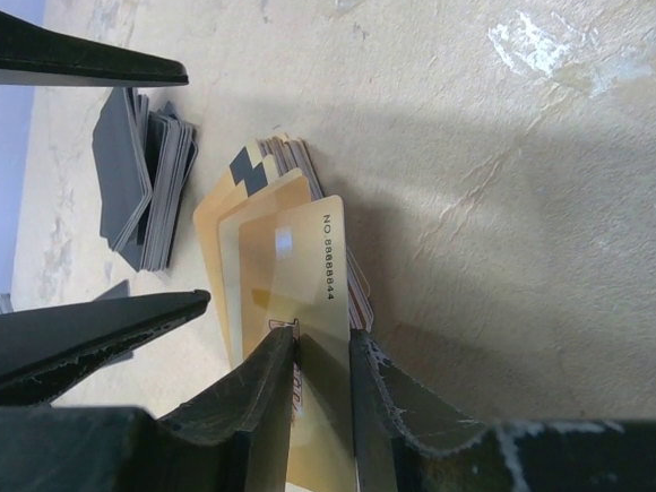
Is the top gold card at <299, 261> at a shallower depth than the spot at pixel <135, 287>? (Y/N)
Y

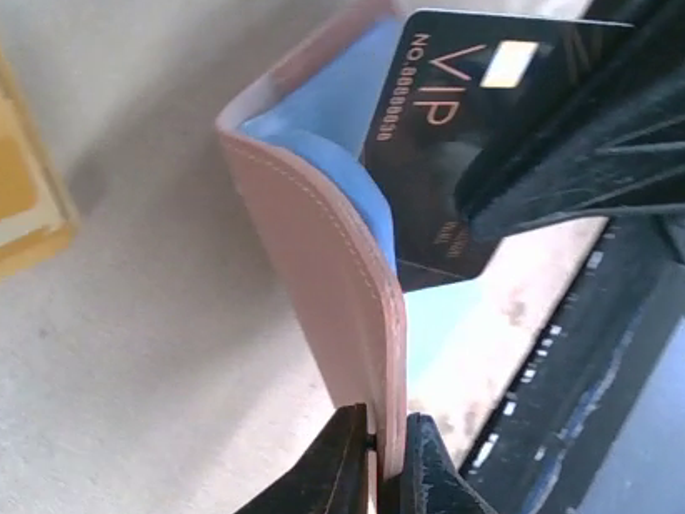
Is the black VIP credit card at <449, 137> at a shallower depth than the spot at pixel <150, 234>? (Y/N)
Y

